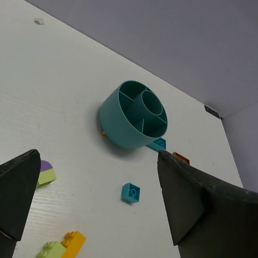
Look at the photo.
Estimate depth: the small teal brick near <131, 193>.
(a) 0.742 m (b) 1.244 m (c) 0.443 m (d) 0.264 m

c

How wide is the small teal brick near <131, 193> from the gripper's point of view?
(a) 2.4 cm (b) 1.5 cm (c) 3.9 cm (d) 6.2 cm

c

